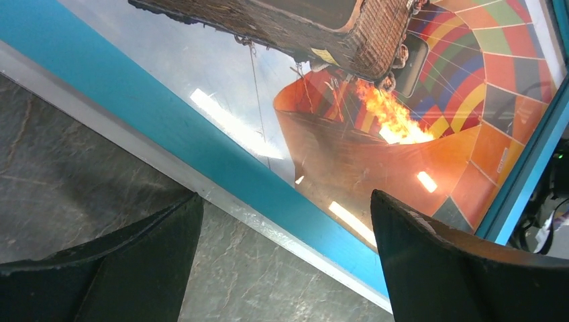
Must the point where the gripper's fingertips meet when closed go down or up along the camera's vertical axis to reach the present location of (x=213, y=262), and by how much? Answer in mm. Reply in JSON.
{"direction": "down", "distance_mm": 38}

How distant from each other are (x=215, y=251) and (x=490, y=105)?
255mm

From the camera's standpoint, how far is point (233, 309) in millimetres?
174

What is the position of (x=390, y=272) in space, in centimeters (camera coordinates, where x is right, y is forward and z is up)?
(4.2, 12.0, -4.6)

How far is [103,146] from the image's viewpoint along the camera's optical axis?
0.128m

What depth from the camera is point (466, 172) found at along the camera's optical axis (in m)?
0.252

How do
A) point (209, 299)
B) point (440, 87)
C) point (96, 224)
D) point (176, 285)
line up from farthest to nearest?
point (440, 87) > point (209, 299) > point (96, 224) > point (176, 285)

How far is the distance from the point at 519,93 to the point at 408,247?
0.848ft

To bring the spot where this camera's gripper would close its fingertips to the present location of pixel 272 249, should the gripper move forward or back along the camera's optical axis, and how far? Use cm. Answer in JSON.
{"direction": "forward", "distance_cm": 3.0}

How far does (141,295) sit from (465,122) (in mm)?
255

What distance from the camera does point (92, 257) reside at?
6.9 centimetres

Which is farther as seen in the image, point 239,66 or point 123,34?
point 239,66

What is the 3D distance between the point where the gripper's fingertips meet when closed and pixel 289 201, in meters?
0.023

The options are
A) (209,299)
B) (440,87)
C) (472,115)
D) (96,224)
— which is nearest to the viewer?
(96,224)

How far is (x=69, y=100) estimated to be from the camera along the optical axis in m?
0.117

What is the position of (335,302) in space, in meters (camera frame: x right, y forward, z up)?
(0.034, 0.213, -0.103)

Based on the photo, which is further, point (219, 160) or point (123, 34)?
point (219, 160)

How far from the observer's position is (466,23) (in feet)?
0.719

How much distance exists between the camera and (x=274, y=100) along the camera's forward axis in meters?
0.158

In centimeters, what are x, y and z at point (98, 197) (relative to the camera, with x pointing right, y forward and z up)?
(-8.7, 13.1, -1.6)

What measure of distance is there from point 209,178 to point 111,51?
0.230 ft

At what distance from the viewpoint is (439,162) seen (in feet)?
0.760

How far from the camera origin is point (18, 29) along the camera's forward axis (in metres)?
0.106

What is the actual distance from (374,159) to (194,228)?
0.412 ft

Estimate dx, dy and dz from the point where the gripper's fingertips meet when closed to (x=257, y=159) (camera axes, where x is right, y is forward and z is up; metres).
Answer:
(-0.015, 0.011, 0.020)
